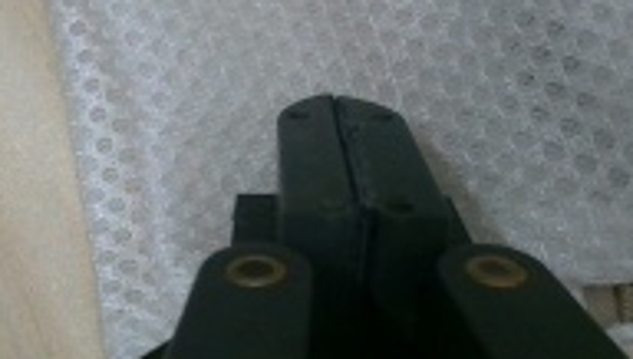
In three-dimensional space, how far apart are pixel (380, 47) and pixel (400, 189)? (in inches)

1.7 in

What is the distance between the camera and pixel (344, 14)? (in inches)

4.5 in

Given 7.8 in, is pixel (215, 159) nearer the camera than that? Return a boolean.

true

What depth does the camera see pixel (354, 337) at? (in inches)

2.8 in

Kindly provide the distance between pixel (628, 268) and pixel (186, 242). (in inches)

2.4 in

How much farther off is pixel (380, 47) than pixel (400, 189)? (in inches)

1.4 in

